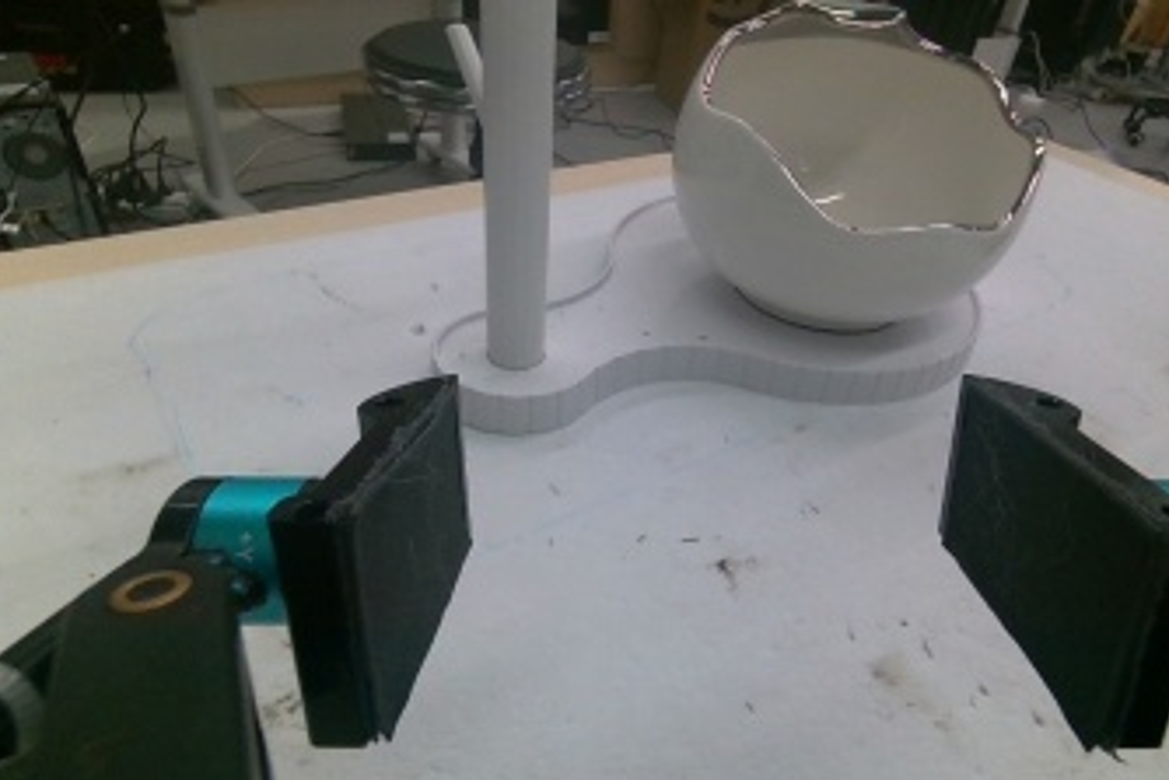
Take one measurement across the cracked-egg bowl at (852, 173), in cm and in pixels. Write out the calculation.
True span ≈ 12.8 cm
Edge pixels: (702, 69), (989, 269)
Apparent span = √((989 - 702)² + (269 - 69)²) = 350 px
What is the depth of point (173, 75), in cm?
218.3
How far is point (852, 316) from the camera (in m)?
0.286
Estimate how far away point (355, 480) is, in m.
0.077
